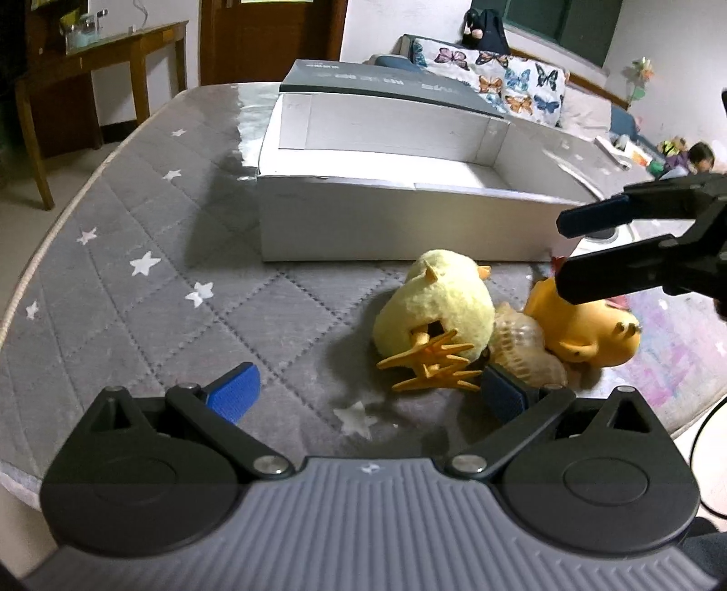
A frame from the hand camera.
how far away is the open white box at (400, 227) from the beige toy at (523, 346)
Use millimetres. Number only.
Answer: 108
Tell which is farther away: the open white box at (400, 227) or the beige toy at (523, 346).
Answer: open white box
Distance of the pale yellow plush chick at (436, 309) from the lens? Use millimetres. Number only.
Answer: 153
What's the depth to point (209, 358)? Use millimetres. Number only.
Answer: 171
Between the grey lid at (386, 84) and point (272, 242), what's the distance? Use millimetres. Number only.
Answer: 290
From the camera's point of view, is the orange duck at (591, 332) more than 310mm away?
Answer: no
